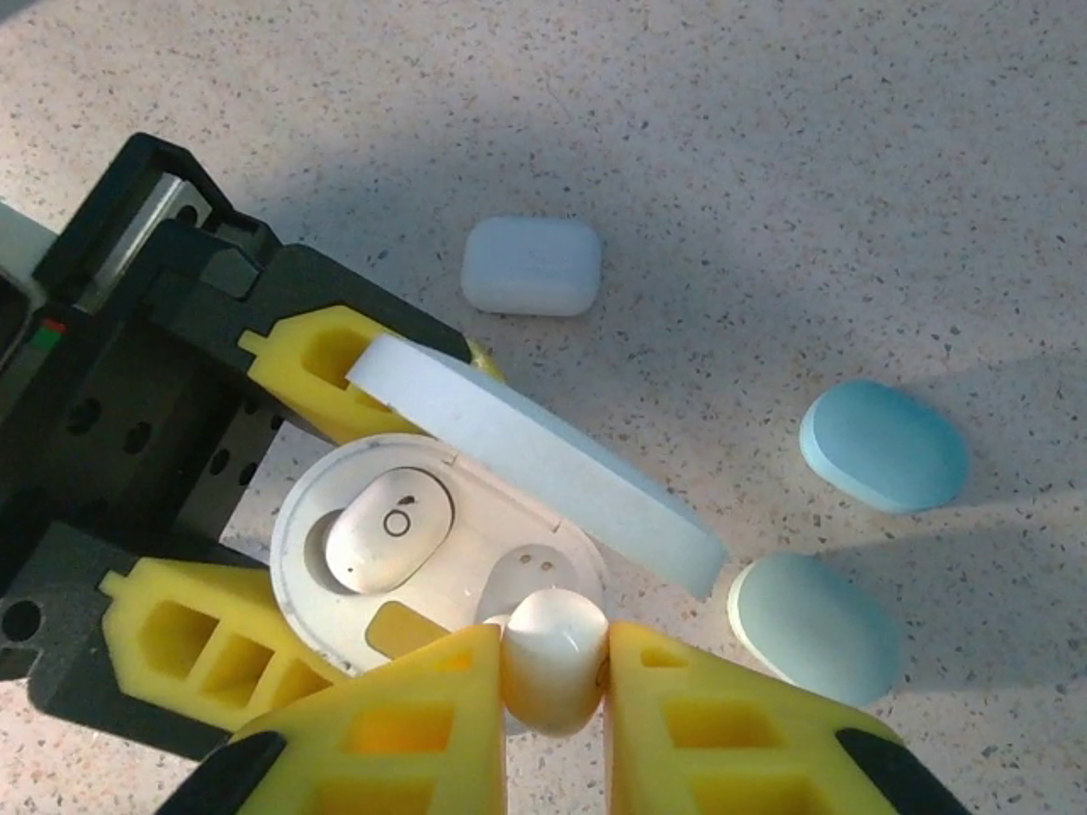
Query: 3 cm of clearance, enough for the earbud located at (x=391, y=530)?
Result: Yes
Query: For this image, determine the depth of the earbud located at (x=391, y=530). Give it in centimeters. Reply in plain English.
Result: The earbud located at (x=391, y=530) has a depth from the camera of 10.1 cm.
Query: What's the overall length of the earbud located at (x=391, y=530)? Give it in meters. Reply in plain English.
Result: The length of the earbud located at (x=391, y=530) is about 0.022 m.
